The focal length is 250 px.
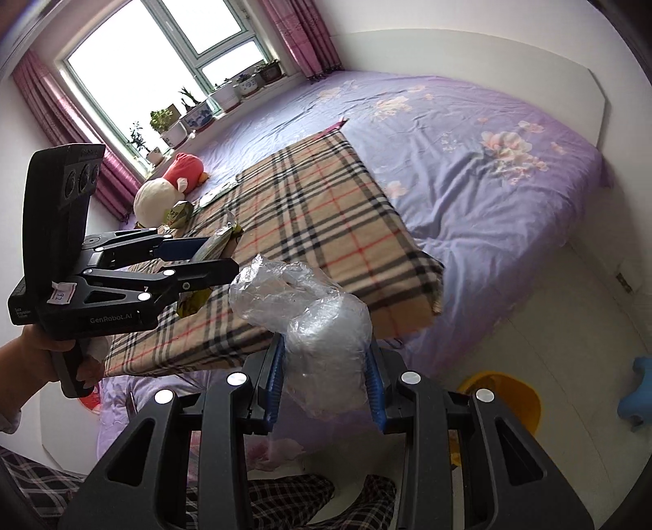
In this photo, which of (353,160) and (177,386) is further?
(177,386)

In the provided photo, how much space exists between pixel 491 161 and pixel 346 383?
729mm

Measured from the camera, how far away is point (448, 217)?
509 mm

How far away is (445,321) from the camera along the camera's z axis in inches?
15.53

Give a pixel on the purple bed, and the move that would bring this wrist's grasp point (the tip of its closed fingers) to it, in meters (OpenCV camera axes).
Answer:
[469, 184], offset (0.363, -0.250, 0.406)

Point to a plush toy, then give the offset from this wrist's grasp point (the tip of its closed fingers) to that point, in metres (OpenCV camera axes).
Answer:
(167, 192), offset (-0.822, -0.432, 0.947)

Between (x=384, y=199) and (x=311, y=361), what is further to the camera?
(x=384, y=199)

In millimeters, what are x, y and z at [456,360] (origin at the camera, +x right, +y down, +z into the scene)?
(264, 186, 433)

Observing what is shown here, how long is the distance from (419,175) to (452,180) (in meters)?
0.097

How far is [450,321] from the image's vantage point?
0.392m

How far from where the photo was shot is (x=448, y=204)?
525mm

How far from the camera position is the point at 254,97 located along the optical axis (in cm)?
152.2

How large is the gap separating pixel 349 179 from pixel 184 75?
1.999 meters

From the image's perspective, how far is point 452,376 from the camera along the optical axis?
720mm

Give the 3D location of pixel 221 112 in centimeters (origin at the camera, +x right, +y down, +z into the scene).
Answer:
(-80.7, -120.9, 155.1)

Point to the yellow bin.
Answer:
(505,396)

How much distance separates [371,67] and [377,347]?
5.968ft

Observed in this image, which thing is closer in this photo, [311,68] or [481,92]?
[481,92]

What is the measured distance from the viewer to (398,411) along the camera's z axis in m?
0.066

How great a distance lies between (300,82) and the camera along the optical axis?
156.9 cm
